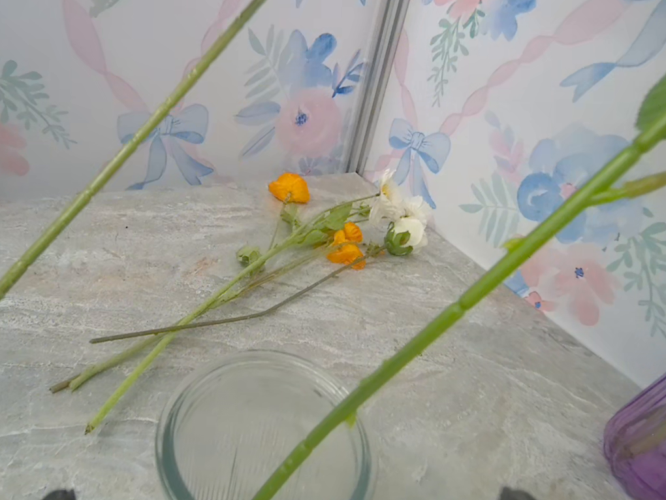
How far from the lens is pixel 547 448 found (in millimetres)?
429

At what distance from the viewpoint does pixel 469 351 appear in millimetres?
515

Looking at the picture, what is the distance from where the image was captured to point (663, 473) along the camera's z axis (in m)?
0.397

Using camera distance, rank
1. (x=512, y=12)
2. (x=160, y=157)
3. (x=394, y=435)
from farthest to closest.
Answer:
(x=160, y=157), (x=512, y=12), (x=394, y=435)

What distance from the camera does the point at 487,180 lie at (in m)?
0.703

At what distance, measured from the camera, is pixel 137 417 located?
34.0cm

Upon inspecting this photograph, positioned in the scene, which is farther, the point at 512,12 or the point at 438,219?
the point at 438,219

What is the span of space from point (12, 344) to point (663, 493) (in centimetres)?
57.3

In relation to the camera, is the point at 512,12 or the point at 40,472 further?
the point at 512,12

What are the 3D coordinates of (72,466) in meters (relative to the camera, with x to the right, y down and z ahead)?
(-0.190, 0.147, 0.296)

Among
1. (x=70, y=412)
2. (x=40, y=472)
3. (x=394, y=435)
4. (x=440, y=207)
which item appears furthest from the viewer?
(x=440, y=207)

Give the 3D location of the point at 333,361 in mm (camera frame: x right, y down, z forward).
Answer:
(-3, 108, 448)

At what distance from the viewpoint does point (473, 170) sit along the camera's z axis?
719 millimetres

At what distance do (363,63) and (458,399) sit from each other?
60.2 cm

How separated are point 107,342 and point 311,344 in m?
0.200

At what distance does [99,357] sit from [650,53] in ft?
2.136

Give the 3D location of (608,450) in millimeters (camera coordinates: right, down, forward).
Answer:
(253, 175, 434)

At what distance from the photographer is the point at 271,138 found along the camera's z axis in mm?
793

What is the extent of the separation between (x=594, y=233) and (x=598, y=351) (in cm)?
14.4

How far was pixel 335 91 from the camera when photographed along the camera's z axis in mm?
826

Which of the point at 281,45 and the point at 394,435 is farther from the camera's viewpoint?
the point at 281,45

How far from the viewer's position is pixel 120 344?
396 millimetres

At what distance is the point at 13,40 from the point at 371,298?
530 mm
